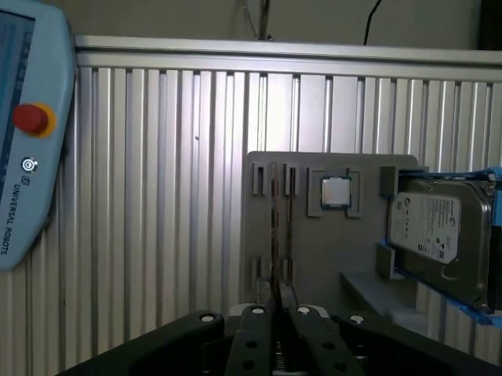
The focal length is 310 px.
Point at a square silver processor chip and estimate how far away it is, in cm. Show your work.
Position in the image: (336, 192)
Edge pixels: (336, 177), (336, 207)
Apparent size = 207 - 177 = 30 px
True size ≈ 3.4 cm
Distance = focal length × true size / apparent size = 310 × 3.4 / 30 = 35.1 cm
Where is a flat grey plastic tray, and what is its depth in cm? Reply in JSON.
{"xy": [314, 251], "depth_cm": 36.6}
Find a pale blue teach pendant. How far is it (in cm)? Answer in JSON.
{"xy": [19, 118], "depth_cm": 30.9}
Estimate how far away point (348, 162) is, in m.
0.362
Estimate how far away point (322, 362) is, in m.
0.077
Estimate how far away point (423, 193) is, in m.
0.293
